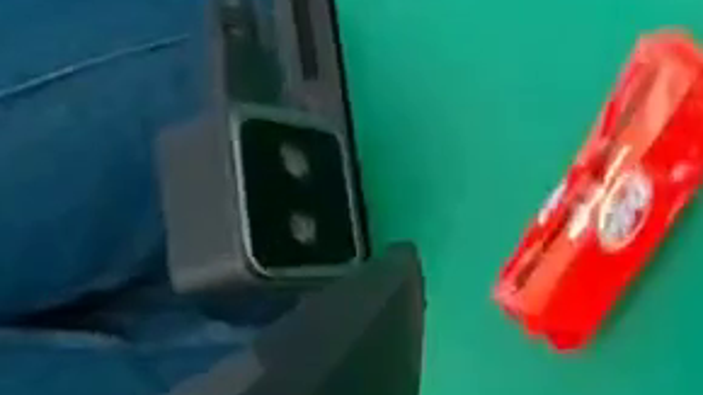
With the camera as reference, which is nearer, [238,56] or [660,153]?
[660,153]

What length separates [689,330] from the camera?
0.615ft

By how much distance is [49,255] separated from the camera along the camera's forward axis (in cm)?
34.8

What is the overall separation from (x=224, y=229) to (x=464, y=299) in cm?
6.9

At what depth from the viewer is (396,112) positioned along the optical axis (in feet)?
0.780

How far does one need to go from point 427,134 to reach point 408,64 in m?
0.023

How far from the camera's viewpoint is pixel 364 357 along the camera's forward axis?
7.6 cm

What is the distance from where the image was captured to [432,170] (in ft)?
0.754

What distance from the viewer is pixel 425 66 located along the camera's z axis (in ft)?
0.766

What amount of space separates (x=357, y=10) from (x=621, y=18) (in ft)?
0.277

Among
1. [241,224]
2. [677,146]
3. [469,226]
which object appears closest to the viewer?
[677,146]

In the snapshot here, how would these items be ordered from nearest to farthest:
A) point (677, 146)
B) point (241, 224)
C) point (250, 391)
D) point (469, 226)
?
point (250, 391) → point (677, 146) → point (241, 224) → point (469, 226)

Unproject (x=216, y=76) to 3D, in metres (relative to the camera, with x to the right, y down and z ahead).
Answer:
(-0.034, -0.032, 0.218)

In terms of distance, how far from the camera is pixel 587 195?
0.187 meters

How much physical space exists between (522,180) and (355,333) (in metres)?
0.147

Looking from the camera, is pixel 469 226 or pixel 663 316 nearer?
pixel 663 316

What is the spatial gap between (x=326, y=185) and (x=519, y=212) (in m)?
0.054

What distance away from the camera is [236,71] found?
221 millimetres

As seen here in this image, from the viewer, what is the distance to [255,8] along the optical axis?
9.60 inches

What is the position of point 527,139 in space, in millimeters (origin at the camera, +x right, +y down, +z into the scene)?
(49, -16, 214)

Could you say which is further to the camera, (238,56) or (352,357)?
(238,56)

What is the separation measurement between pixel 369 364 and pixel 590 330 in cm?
12.8

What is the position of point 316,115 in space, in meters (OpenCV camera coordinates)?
(-0.009, -0.023, 0.226)
